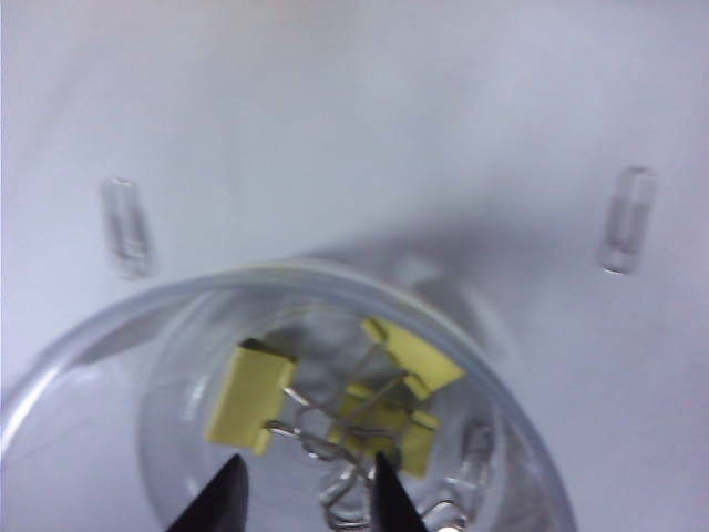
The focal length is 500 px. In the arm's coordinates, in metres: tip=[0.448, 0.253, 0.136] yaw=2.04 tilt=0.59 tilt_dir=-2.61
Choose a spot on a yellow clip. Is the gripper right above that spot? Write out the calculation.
Yellow clip: at (249, 401)
Going straight down, the gripper lands at: (334, 409)
Offset right in the image ≈ -0.021 m
Offset up in the image ≈ 0.003 m
Image right, in the arm's axes = (cos(yaw), sin(yaw)) = (cos(2.04), sin(2.04)) = (-0.452, 0.892)
Image up, in the arm's axes = (-sin(yaw), cos(yaw)) = (-0.892, -0.452)
Move = offset right · image right + offset up · image up = -0.021 · (-0.452, 0.892) + 0.003 · (-0.892, -0.452) = (0.007, -0.020) m
Goal = tip + move = (0.448, 0.253) + (0.007, -0.020) = (0.455, 0.233) m
Distance to move = √(0.007² + (-0.020)²) = 0.021 m
Lined up (within 0.02 m)? 0.021 ≥ 0.02, so no
